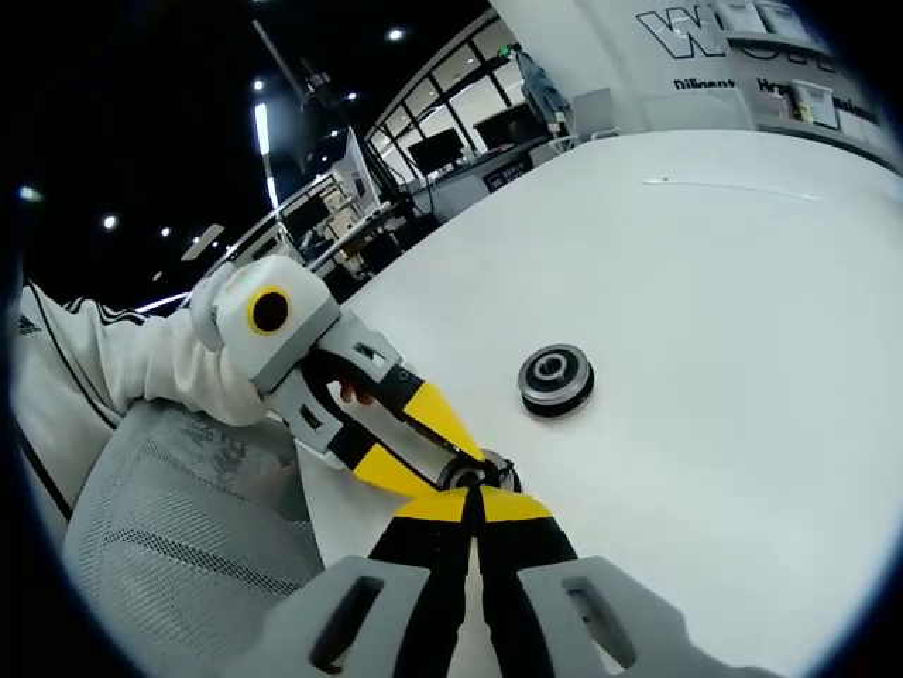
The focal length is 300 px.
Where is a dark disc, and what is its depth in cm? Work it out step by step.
Location: (553, 379)
Edge pixels: (522, 397), (589, 363)
Span in pixels = sqrt((589 - 522)^2 + (397 - 363)^2) = 75 px
Actual span: about 4.0 cm
Distance from the camera = focal length * actual span / span in pixels = 300 * 4.0 / 75 = 16.0 cm
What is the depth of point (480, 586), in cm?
10.3
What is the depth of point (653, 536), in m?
0.085
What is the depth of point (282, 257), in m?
0.138
